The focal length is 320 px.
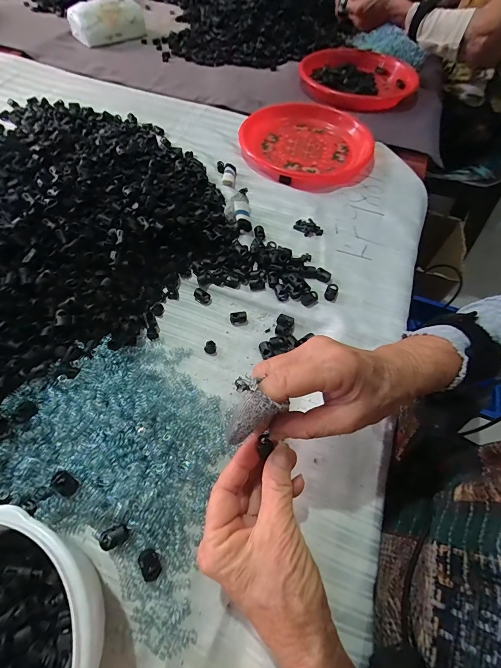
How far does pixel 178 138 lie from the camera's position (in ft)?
1.83

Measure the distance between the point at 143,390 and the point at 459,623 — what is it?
1.009 ft

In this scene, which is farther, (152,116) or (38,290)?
(152,116)

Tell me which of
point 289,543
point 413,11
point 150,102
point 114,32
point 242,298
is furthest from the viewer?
point 114,32

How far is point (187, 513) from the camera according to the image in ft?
0.89

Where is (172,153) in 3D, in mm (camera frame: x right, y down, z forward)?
(-126, -290, 507)

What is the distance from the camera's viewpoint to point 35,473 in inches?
10.09

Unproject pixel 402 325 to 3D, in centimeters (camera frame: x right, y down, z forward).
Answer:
(17.4, -1.0, 36.8)

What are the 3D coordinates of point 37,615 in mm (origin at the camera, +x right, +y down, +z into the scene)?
(-143, 190, 212)

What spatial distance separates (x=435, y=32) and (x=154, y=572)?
0.76m

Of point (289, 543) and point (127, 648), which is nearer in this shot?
point (289, 543)

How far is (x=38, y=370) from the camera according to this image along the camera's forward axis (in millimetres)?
284

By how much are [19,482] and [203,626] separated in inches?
7.11

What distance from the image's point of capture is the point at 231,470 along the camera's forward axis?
8.92 inches

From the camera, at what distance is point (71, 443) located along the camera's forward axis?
0.27 metres

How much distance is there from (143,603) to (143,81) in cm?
88.2

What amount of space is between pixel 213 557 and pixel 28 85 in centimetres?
87.9

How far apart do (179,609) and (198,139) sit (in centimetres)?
63.9

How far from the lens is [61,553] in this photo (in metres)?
0.20

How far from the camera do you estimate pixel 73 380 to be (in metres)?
0.29

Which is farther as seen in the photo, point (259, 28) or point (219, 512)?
point (259, 28)

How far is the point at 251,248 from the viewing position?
41.6 centimetres

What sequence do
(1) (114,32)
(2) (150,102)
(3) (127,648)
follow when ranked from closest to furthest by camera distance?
1. (3) (127,648)
2. (2) (150,102)
3. (1) (114,32)
